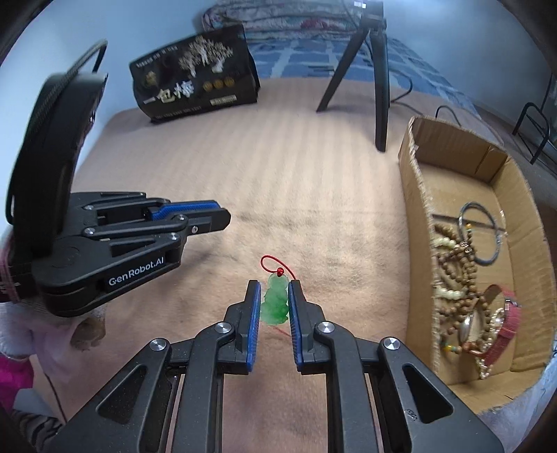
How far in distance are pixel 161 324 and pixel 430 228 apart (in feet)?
0.755

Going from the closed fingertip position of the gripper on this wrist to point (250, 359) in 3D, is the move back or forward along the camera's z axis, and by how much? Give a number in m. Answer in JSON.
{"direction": "back", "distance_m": 0.061}

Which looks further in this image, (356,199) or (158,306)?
(356,199)

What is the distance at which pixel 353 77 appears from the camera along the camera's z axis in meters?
0.377

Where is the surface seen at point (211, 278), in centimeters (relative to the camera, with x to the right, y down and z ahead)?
(-5.6, 4.2, 18.4)

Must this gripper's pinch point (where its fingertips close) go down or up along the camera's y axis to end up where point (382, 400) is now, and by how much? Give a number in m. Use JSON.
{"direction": "down", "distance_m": 0.023}

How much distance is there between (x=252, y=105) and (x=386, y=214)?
285 mm

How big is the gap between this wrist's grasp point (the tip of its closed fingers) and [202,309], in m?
0.082

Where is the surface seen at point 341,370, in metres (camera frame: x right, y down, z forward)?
(0.022, 0.045, 0.056)

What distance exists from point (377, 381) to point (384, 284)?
111mm

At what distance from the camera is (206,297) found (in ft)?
0.577

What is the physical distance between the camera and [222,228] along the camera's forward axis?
0.563 feet

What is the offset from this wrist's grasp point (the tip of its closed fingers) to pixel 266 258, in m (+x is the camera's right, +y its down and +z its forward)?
(-0.008, -0.013, 0.057)

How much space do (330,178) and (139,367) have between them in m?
0.224

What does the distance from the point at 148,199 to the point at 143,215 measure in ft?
0.042

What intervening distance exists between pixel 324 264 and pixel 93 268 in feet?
0.529

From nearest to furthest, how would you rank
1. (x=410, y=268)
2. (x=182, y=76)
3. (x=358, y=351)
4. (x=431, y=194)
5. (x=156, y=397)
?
1. (x=156, y=397)
2. (x=358, y=351)
3. (x=410, y=268)
4. (x=431, y=194)
5. (x=182, y=76)

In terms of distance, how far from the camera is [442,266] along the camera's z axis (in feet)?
0.474

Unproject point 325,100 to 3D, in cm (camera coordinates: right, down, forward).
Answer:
(7.9, -20.0, 27.8)

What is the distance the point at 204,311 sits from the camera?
169 mm

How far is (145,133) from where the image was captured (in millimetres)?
348

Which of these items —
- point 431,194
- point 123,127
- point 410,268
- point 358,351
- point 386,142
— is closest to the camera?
point 358,351

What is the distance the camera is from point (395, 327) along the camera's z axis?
138 mm

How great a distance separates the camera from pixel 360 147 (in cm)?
24.0

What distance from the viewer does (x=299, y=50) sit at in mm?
545

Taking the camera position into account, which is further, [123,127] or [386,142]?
[123,127]
